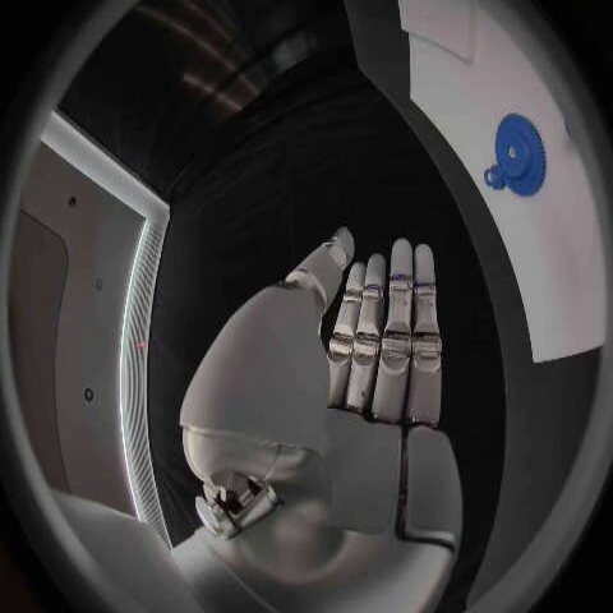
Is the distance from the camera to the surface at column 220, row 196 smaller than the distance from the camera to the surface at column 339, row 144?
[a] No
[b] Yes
[a] No
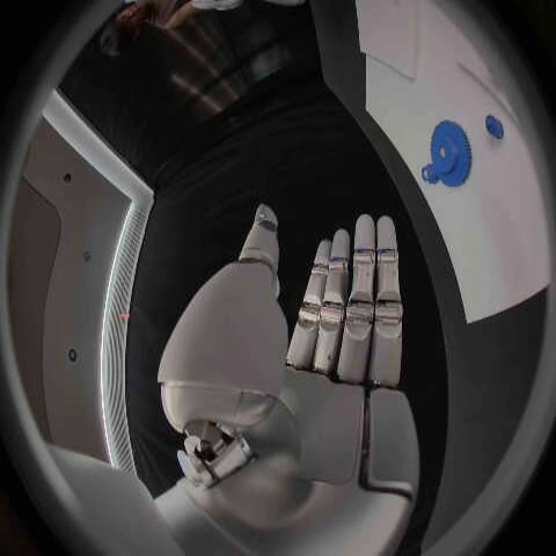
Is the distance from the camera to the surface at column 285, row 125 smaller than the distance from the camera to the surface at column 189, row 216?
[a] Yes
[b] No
[a] Yes
